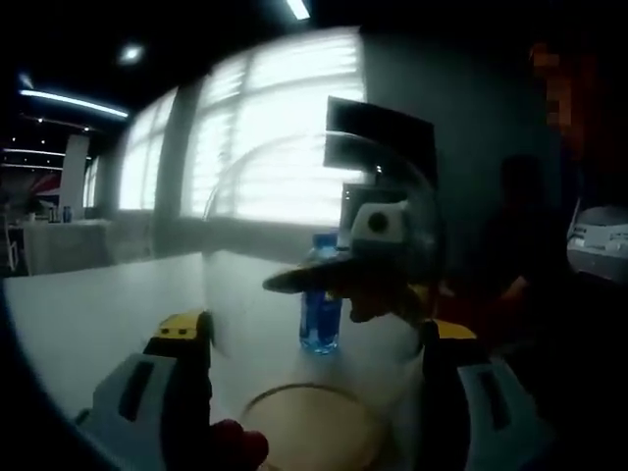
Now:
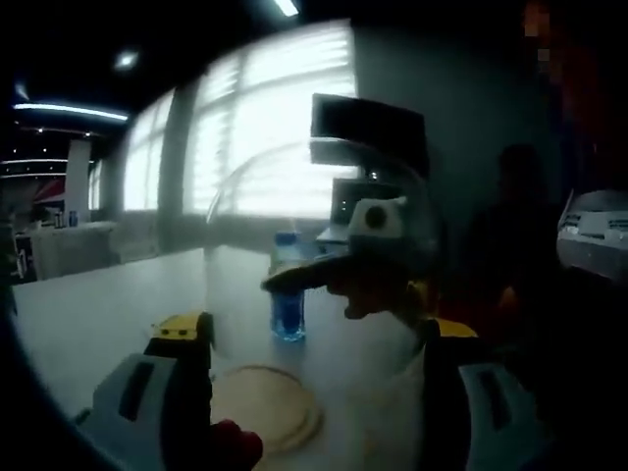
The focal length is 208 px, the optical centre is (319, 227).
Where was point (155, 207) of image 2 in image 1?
[152, 207]
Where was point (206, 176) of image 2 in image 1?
[207, 178]
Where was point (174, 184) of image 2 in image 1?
[172, 185]
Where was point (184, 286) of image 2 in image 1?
[190, 291]
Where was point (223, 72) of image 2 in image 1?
[228, 73]
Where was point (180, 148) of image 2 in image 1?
[180, 148]
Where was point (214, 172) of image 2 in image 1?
[216, 175]
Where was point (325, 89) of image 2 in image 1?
[335, 94]
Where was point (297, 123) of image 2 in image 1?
[304, 127]
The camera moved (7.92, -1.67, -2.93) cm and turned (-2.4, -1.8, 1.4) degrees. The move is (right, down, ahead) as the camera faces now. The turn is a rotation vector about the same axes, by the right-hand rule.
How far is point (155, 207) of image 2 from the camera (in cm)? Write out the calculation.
Match in image 1: (152, 207)
Lens distortion: too large to triangulate
Depth by eye ≈ 203.1 cm
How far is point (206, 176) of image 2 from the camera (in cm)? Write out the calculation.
Match in image 1: (207, 178)
Lens distortion: too large to triangulate
Depth by eye ≈ 172.8 cm
